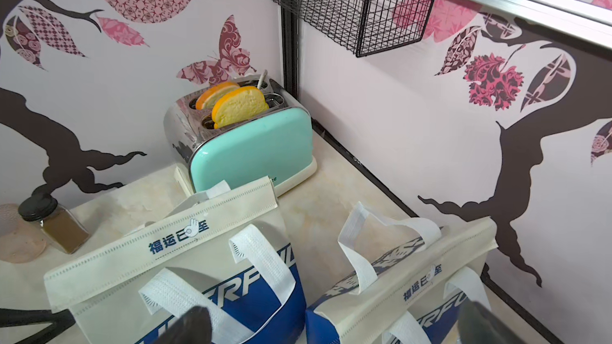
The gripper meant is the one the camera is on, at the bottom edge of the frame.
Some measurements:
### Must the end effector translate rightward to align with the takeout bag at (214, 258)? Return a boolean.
false

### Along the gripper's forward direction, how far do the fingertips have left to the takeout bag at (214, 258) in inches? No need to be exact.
Something like 6 in.

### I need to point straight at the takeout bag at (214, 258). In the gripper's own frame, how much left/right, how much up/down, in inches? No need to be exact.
It's 5 in left and 5 in down.

